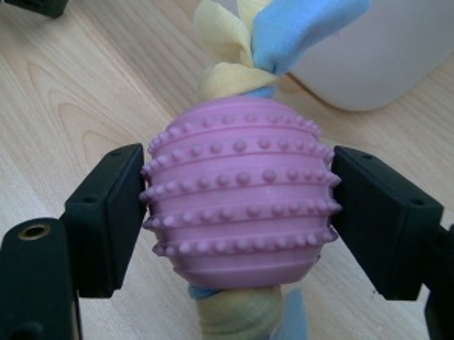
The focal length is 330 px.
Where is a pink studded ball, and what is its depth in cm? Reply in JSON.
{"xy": [240, 179], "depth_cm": 7.6}
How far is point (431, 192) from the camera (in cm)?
18.9
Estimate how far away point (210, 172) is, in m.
0.079
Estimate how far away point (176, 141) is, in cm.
8.8
